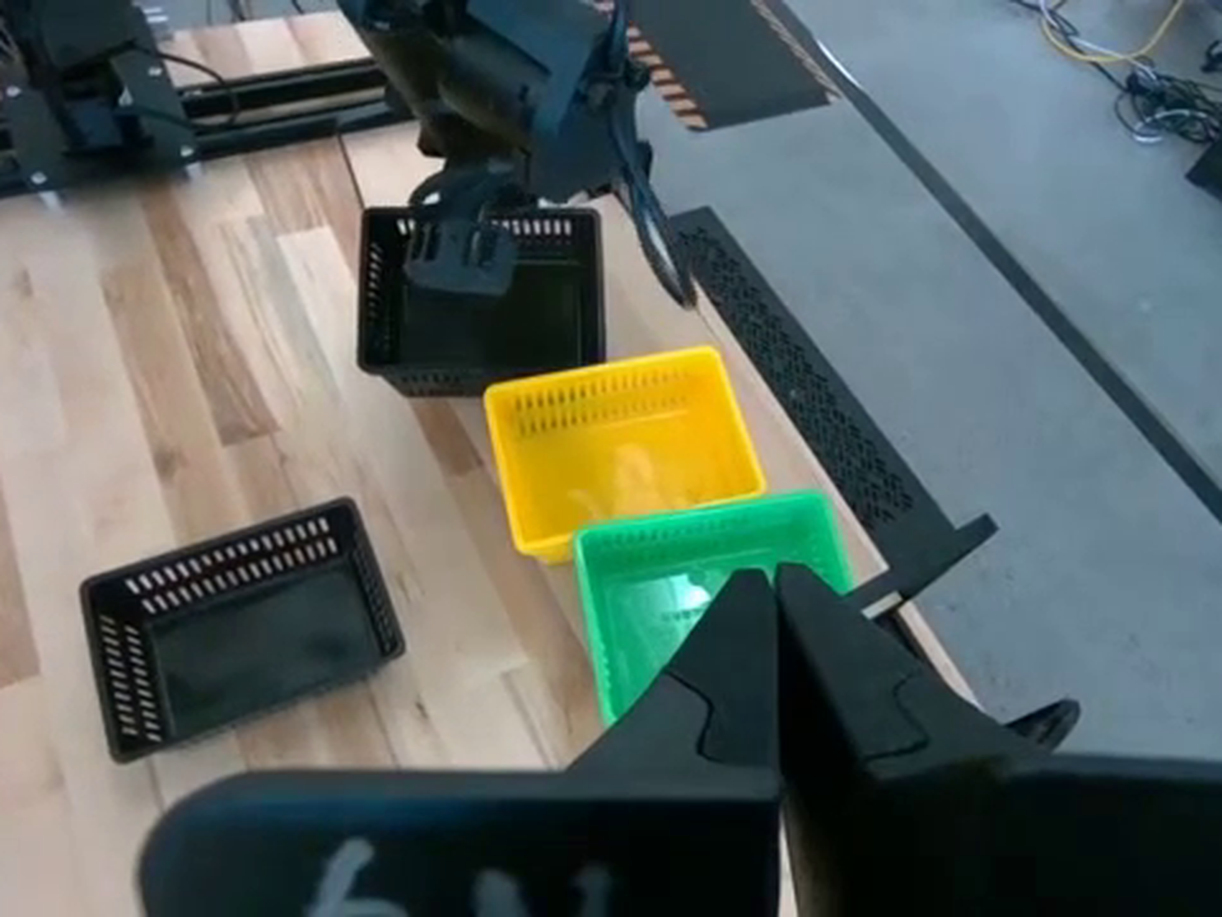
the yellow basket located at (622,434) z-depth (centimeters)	58.3
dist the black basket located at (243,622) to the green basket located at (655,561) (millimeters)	267
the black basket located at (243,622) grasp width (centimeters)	10.8
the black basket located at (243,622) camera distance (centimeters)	52.6
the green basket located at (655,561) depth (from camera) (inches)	20.6
